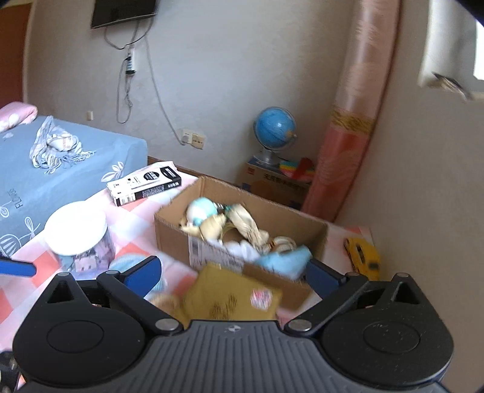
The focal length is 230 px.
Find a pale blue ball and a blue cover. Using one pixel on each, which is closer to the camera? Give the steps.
Pale blue ball: at (201, 209), depth ≈ 34.6 cm
Blue cover: at (60, 175), depth ≈ 58.3 cm
Comparison: 34.6 < 58.3
Closer: pale blue ball
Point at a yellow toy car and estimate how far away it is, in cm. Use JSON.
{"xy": [363, 254], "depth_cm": 34.0}
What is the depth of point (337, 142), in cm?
70.5
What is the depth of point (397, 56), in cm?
46.1
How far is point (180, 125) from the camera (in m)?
1.36
